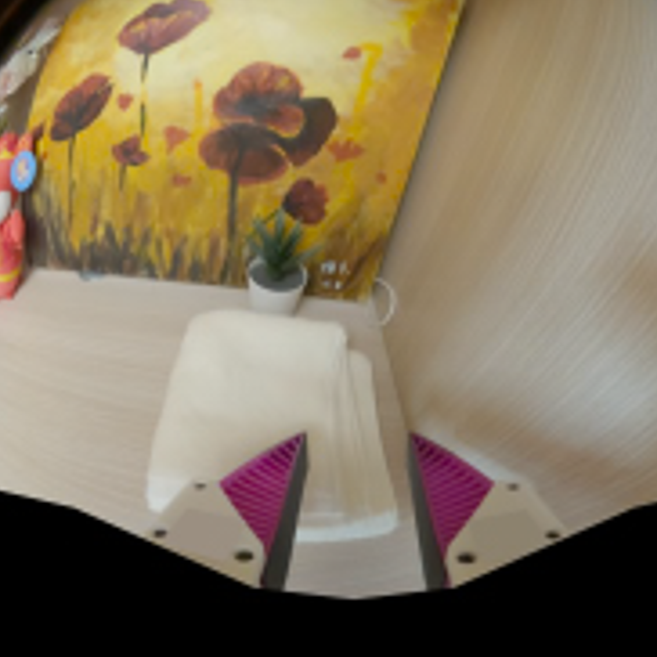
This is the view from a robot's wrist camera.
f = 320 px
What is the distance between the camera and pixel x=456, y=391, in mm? 215 millimetres.
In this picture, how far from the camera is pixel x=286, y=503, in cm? 10.0 centimetres.
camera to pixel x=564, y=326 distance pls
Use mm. 125 millimetres.
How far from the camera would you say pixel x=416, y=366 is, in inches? 10.9 inches.
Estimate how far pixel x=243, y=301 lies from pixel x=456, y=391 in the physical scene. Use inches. 9.3 inches.
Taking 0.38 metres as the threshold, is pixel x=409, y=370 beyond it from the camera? No.
